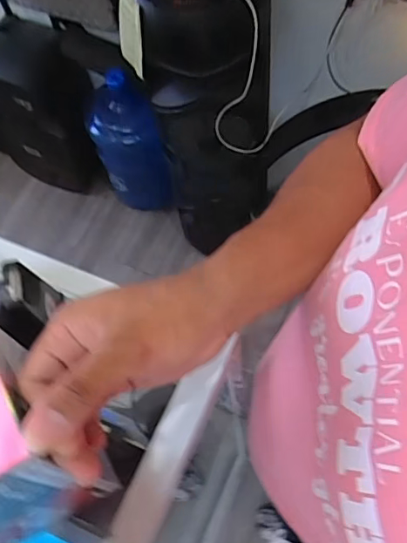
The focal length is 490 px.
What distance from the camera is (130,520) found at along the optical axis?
0.385 meters

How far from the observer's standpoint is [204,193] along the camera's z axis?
1.322 metres

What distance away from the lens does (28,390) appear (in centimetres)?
26.4

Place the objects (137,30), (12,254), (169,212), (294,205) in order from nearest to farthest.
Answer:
(294,205), (12,254), (137,30), (169,212)

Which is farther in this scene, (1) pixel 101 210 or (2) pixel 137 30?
(1) pixel 101 210

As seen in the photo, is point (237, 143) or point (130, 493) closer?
point (130, 493)

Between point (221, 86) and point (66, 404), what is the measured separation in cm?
87.2

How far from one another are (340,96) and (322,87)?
0.140ft

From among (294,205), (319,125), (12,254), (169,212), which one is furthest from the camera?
(169,212)

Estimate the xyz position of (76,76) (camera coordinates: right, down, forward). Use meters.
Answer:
(-0.353, -0.542, 1.471)

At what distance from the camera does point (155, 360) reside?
0.258m

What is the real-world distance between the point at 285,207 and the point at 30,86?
1267 mm

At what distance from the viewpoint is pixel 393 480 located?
0.227 metres

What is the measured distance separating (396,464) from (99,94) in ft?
4.662

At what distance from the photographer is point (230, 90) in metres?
1.009

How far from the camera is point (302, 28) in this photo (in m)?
1.135

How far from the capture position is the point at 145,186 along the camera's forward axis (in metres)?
1.654

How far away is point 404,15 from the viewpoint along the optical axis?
100.2 centimetres

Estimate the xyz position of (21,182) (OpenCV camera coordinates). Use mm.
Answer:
(-640, -306, 1826)

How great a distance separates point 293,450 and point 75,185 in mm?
1583

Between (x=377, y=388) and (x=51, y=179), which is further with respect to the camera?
(x=51, y=179)

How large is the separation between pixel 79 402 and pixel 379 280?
0.558 feet

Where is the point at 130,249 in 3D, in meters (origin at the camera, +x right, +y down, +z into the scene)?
(-0.245, -0.068, 1.713)
